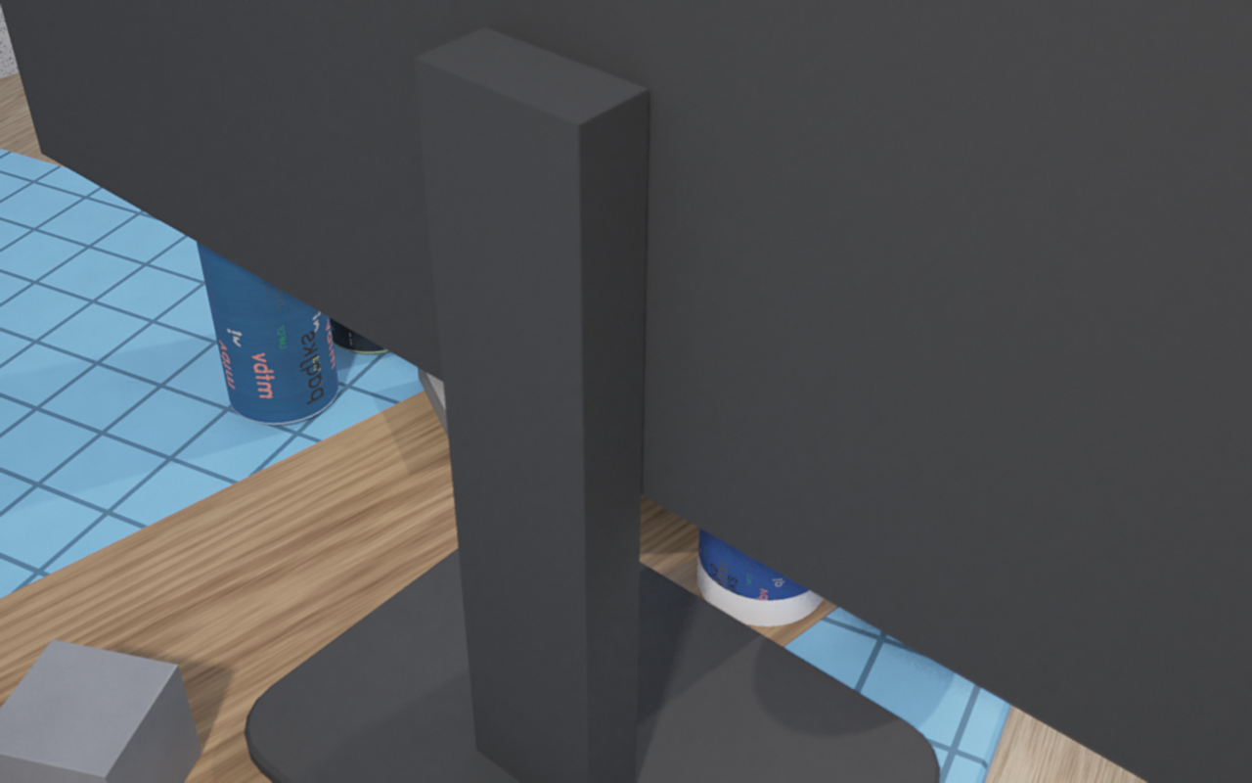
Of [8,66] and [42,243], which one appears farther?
[8,66]

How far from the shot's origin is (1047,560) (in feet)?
1.07

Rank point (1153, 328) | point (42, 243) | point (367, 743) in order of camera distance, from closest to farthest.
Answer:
1. point (1153, 328)
2. point (367, 743)
3. point (42, 243)

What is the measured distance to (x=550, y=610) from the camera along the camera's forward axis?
17.07 inches

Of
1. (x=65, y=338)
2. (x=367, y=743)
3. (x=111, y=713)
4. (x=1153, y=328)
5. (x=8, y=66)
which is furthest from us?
(x=8, y=66)

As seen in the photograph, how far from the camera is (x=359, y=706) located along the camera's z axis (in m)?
0.53

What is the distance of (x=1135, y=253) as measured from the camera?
0.28m

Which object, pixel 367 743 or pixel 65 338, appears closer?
pixel 367 743

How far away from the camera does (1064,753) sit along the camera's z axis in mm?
1473

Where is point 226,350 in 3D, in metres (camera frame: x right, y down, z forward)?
(-0.186, -0.019, 0.656)

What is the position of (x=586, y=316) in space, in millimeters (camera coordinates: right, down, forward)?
(-10, -19, 357)

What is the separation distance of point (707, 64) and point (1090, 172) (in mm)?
93

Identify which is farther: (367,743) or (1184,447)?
(367,743)

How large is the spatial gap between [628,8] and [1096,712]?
202mm

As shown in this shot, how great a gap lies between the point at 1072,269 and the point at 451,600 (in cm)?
34.9

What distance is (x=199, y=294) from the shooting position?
2.524ft

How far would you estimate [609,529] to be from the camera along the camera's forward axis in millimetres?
411

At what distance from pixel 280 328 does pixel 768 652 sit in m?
0.27

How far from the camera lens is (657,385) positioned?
391 mm

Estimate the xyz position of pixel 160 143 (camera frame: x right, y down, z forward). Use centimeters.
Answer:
(-16.9, -9.0, 51.3)

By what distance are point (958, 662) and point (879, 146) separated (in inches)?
5.50

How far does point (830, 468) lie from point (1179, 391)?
0.10 meters

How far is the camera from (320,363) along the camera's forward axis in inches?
26.34
